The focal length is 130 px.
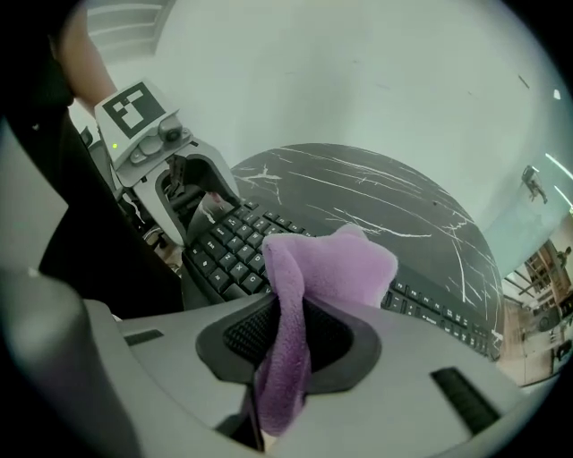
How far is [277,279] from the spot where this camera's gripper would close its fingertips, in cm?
1.3

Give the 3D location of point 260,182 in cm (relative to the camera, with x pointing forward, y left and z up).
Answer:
(27.7, 6.2, 9.7)

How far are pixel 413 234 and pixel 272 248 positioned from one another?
243mm

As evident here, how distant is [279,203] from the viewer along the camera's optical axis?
0.749 ft

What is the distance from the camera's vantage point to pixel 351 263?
0.109m

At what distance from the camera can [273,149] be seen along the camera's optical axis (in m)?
0.425

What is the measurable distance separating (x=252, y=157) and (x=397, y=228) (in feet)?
1.329

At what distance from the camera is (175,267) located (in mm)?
903

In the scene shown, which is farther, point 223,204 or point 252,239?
point 223,204

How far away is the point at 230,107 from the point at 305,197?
0.755m

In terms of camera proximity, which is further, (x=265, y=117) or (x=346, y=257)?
(x=265, y=117)

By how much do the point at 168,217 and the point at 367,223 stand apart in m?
0.272

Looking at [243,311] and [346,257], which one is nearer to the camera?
[243,311]

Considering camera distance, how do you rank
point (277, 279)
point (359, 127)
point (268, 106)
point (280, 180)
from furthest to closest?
point (268, 106) → point (359, 127) → point (280, 180) → point (277, 279)

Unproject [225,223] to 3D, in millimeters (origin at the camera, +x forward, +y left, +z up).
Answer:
(165, 83, 5)

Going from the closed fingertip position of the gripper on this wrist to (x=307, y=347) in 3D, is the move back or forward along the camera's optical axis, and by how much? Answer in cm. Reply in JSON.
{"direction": "back", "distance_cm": 2.3}

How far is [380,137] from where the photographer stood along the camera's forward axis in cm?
43.0

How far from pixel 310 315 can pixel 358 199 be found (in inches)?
9.09

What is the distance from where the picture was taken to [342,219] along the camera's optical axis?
0.677 ft

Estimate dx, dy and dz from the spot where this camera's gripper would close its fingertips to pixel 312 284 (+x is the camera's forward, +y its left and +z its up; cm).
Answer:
(-0.3, -2.5, 0.7)

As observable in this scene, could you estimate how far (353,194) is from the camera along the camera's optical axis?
0.256m

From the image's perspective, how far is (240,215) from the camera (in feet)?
0.573

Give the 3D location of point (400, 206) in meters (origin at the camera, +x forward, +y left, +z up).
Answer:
(0.240, -0.239, 0.045)

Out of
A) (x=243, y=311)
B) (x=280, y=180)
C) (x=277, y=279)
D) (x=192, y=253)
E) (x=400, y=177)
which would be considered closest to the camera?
(x=243, y=311)

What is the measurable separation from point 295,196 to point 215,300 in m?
0.201

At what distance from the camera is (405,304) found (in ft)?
0.322

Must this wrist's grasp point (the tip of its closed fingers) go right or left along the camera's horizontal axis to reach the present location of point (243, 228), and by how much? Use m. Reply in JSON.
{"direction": "left", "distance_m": 0.049}
